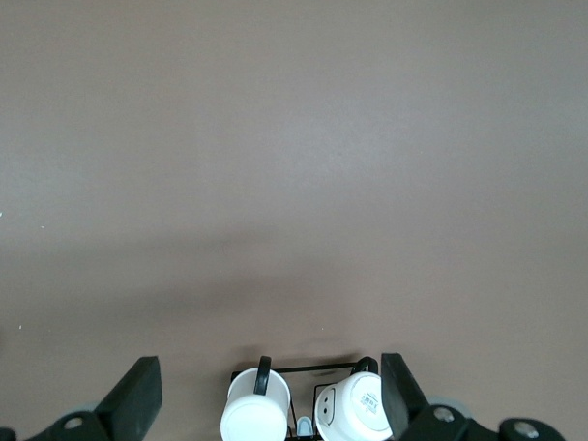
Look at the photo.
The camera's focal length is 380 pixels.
### Which has the larger depth value, the spot at pixel <342, 266> or the spot at pixel <367, 435>?
spot at pixel <342, 266>

### Tell me how far into the scene the mug rack at <318, 367> sits, measured from the camera. Use millimeters. No need to be exact.
633

### Can you tell how far the spot at pixel <184, 17> is from the camera in millimeters? No need to be exact.
565

### Give me the direct distance from the spot at pixel <342, 266> to the mug rack at <318, 367>. Use millimeters. No need to be exact.
179

### Where along the depth axis is the spot at pixel <316, 78>, counting from the camera in millimeters? No need to be exact.
580

### Need depth of the spot at pixel <330, 210> from the camera. Use millimeters. No need to be exact.
604

### Please estimate how far the spot at pixel <184, 17> lies from the spot at pixel <316, 78>. Use millimeters. No need to be exact.
219

### At what distance from the camera does the spot at pixel <330, 77> appear in millimeters? No need to be exact.
580

